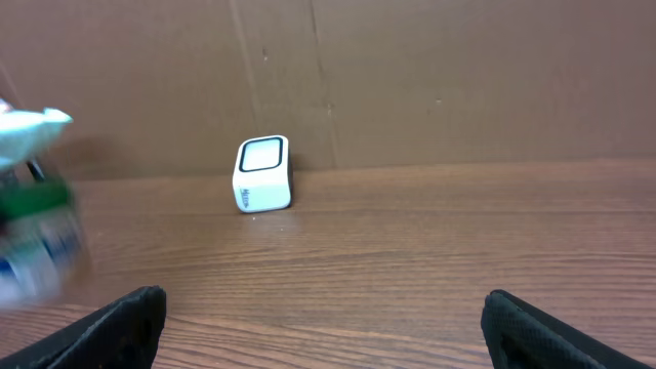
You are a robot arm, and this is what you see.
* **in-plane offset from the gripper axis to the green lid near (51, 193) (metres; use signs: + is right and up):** -0.215, -0.043
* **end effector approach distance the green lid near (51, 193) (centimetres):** 15.7
